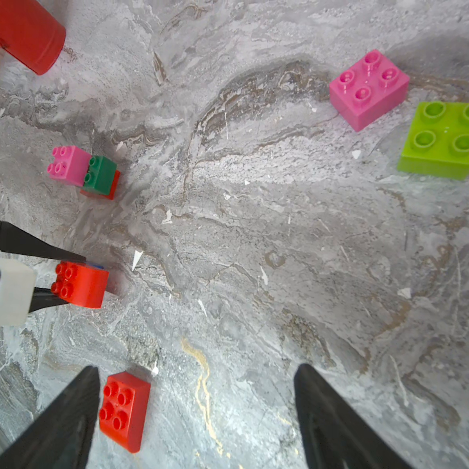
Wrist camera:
Held up as a printed transparency and seen from its printed side, which side of the lime brick near [446, 137] would the pink brick near [368, 90] be on, left or right? left
If the lime brick near [446, 137] tows the pink brick near [368, 90] behind it, which way is the pair heading in the image, left or right? right
